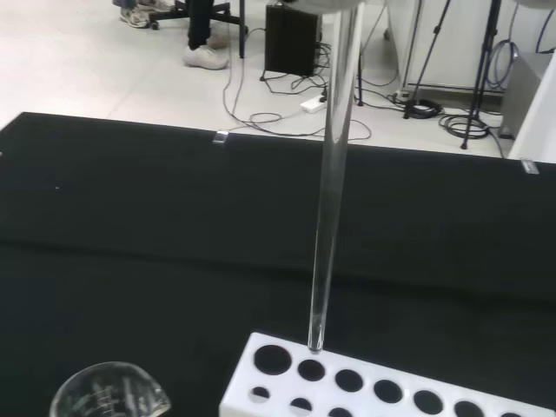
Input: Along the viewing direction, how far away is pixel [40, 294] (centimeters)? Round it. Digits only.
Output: 57
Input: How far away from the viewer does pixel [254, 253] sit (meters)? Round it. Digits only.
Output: 0.64
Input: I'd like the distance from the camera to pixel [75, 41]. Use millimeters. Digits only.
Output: 3400
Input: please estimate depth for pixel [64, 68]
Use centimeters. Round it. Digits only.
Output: 304
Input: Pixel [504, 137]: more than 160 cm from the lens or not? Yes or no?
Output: Yes
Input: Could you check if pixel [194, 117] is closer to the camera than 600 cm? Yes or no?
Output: Yes
